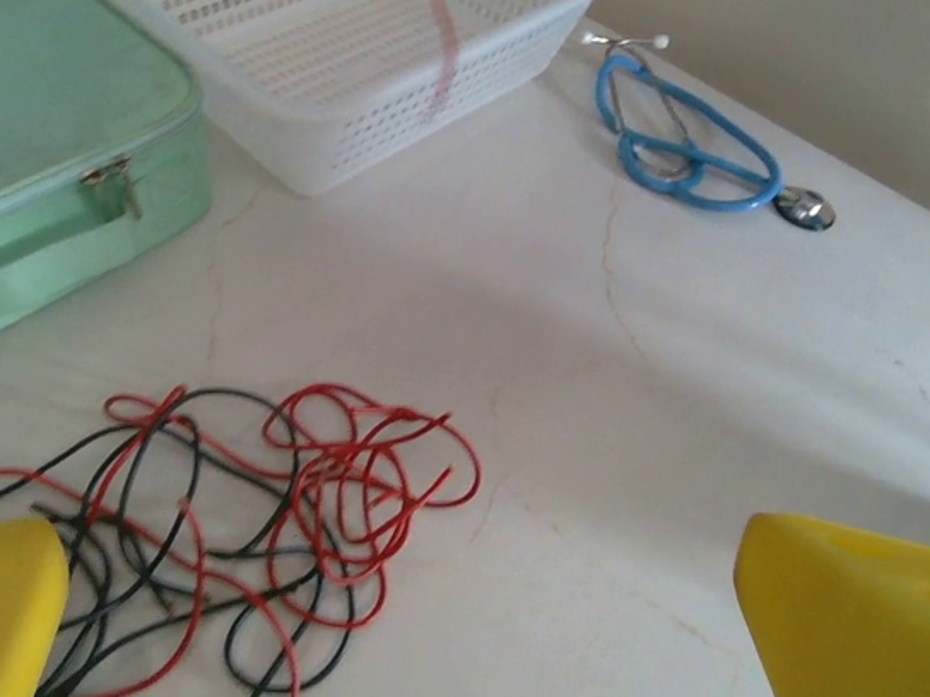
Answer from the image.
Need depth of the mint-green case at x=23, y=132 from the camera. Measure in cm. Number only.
35.8
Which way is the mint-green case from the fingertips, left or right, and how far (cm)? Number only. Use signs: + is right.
-19.9
